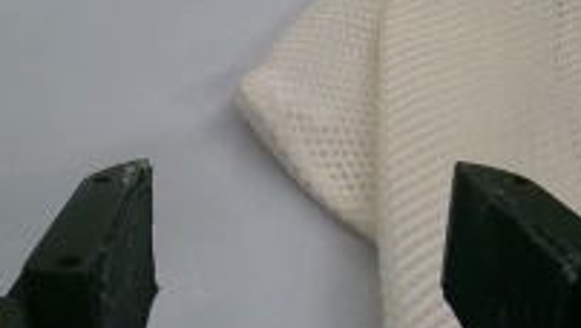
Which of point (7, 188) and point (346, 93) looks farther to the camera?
point (346, 93)

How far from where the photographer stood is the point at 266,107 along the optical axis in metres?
0.214

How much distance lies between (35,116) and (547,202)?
0.482 feet

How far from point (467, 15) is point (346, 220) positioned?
122 millimetres

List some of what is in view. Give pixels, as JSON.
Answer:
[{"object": "mesh cloth", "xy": [553, 44]}]

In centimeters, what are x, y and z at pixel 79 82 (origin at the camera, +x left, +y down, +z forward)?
(6.6, -2.6, 19.3)

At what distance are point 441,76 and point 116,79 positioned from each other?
12.8cm

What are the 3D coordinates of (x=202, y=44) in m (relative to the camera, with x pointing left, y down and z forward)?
(0.031, -0.041, 0.217)

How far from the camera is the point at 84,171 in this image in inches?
7.11

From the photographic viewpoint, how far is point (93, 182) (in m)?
0.092

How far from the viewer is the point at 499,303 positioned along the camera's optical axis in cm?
8.7

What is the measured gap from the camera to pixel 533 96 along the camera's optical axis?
27.0 centimetres

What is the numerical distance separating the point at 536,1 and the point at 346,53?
113mm

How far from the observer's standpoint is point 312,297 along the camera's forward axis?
0.625ft

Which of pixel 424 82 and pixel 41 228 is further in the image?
pixel 424 82

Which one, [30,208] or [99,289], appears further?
[30,208]

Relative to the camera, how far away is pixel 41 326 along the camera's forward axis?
6.8 centimetres

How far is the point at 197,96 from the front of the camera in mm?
207
